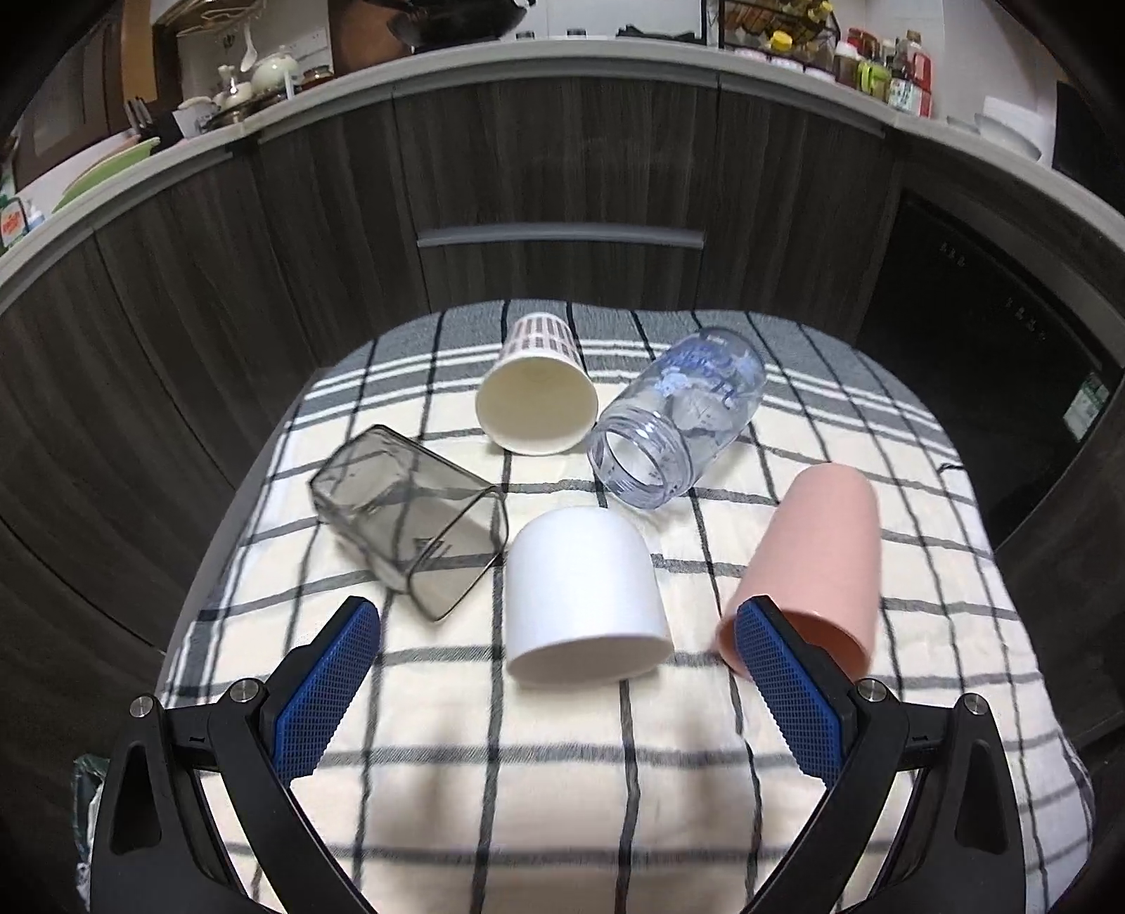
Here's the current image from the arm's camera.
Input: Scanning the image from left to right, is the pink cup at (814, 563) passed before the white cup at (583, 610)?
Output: no
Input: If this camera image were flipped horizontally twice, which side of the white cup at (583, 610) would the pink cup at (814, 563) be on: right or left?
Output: right
